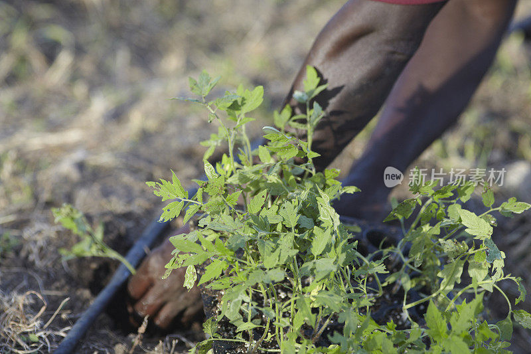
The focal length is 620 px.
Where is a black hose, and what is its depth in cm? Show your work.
Position in the image: (119, 278)
Opposite edges: (56, 352), (261, 139)
Span in pixels = sqrt((261 - 56)^2 + (352 - 139)^2) = 296 px
True span ≈ 42.2 cm
Depth = focal length * true span / span in pixels = 620 * 42.2 / 296 = 88.4 cm
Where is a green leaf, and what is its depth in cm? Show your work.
Position in the image: (435, 322)
Opposite edges: (429, 301), (439, 340)
Span in pixels = sqrt((439 - 429)^2 + (340 - 301)^2) = 40 px
True span ≈ 3.9 cm
Depth = focal length * true span / span in pixels = 620 * 3.9 / 40 = 60.5 cm
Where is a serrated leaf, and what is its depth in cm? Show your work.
Position in the image: (451, 275)
Opposite edges: (441, 291), (459, 260)
Span in pixels = sqrt((459 - 441)^2 + (291 - 260)^2) = 36 px
True span ≈ 4.1 cm
Depth = focal length * true span / span in pixels = 620 * 4.1 / 36 = 70.6 cm
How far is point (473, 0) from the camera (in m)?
1.030
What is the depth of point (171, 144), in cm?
132.7
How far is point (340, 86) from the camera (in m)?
0.816
